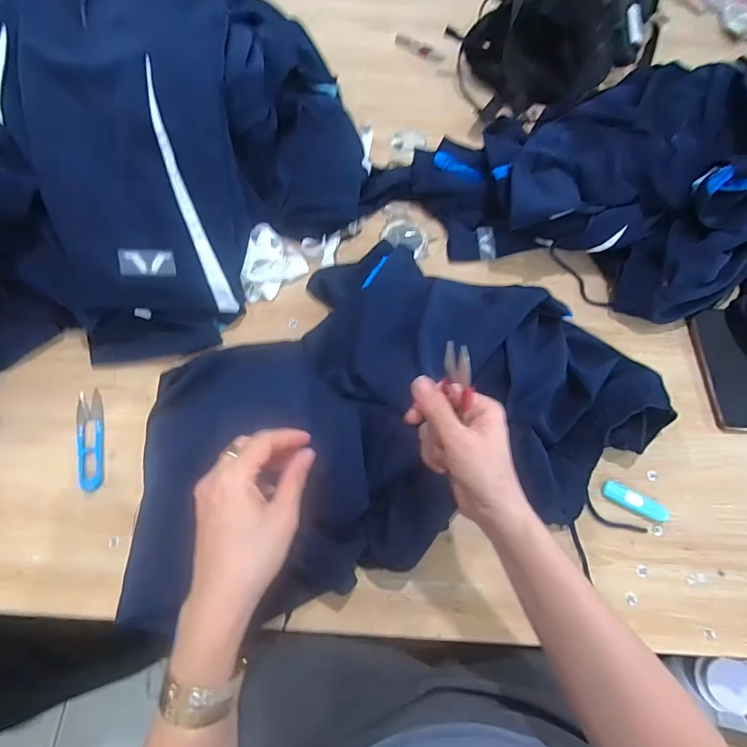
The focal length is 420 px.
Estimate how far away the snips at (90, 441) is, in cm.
49.6
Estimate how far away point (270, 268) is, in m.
0.553
